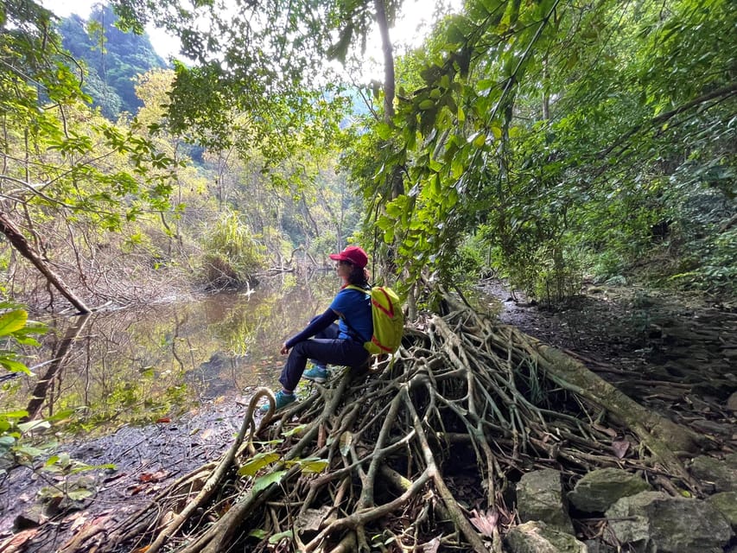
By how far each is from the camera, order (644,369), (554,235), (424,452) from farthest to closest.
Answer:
(554,235) > (644,369) > (424,452)

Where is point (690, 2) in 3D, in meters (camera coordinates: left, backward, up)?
(-2.68, -2.53, 2.28)

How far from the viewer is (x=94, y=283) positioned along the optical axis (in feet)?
30.1

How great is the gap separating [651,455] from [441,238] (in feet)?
6.80

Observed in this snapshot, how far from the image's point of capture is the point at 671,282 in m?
5.67

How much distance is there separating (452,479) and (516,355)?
1651mm

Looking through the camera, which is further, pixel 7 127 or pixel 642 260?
pixel 642 260

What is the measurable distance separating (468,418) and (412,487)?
894 millimetres

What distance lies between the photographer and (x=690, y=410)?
2.45 metres

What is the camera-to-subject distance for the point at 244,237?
15.0 metres

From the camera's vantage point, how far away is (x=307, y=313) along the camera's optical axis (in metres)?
9.20

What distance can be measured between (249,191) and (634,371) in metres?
25.5

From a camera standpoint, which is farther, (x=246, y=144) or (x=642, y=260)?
(x=642, y=260)

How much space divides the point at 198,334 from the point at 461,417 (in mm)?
6989

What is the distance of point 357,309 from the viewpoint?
9.73 ft

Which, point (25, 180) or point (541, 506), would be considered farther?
point (25, 180)

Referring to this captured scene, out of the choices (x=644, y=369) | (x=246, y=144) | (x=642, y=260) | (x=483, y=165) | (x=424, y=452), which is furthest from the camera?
(x=642, y=260)

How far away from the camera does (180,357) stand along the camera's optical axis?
5.91m

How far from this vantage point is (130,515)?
2.15m

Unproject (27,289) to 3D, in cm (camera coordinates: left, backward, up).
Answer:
(955, -852, -35)

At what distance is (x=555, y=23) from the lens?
117 centimetres

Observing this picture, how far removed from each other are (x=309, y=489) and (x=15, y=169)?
11082mm

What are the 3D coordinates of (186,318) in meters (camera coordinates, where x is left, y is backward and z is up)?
(5.49, -9.18, -1.26)
